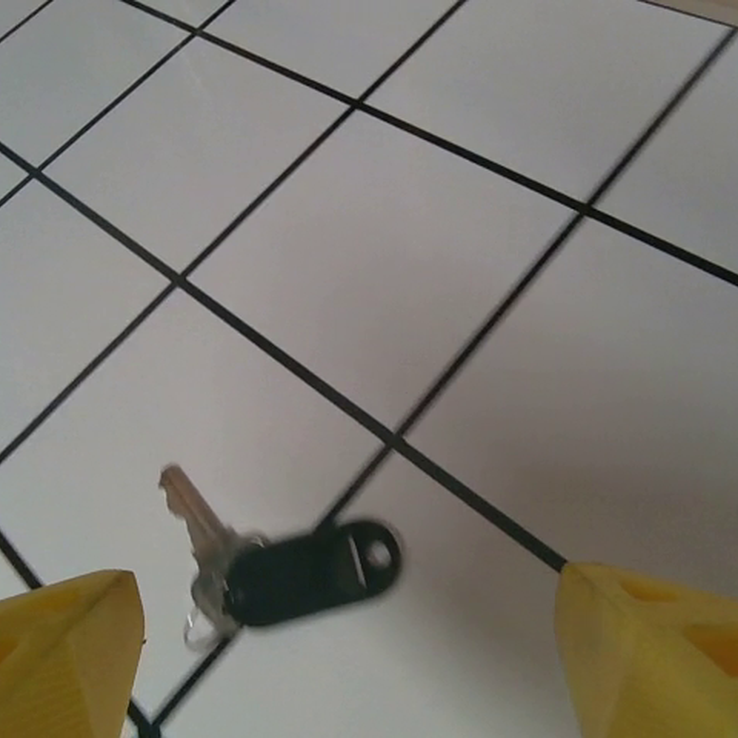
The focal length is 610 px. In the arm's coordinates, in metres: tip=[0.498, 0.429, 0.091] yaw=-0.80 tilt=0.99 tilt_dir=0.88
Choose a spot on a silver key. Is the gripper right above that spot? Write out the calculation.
Silver key: pixel (216, 545)
Spot straight below the gripper: (393, 645)
Gap right in the image ≈ -0.048 m
Gap up in the image ≈ 0.028 m
Image right, in the arm's axes = (cos(yaw), sin(yaw)) = (cos(-0.80), sin(-0.80)) = (0.697, -0.717)
Image up, in the arm's axes = (-sin(yaw), cos(yaw)) = (0.717, 0.697)
Move = gap right × image right + gap up × image up = -0.048 × (0.697, -0.717) + 0.028 × (0.717, 0.697) = (-0.013, 0.054) m
Target = tip + move = (0.498, 0.429) + (-0.013, 0.054) = (0.485, 0.483) m
Distance to move = √((-0.013)² + 0.054²) = 0.056 m
Lined up (within 0.02 m)? 0.056 ≥ 0.02, so no
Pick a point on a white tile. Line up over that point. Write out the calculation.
White tile: pixel (369, 268)
Spot straight below the gripper: (393, 645)
Gap right in the image ≈ 0.000 m
Gap up in the image ≈ 0.116 m
Image right, in the arm's axes = (cos(yaw), sin(yaw)) = (cos(-0.80), sin(-0.80)) = (0.697, -0.717)
Image up, in the arm's axes = (-sin(yaw), cos(yaw)) = (0.717, 0.697)
Move = gap right × image right + gap up × image up = 0.000 × (0.697, -0.717) + 0.116 × (0.717, 0.697) = (0.083, 0.081) m
Target = tip + move = (0.498, 0.429) + (0.083, 0.081) = (0.581, 0.510) m
Distance to move = √(0.083² + 0.081²) = 0.116 m
Already lined up (within 0.02 m)? 0.116 ≥ 0.02, so no
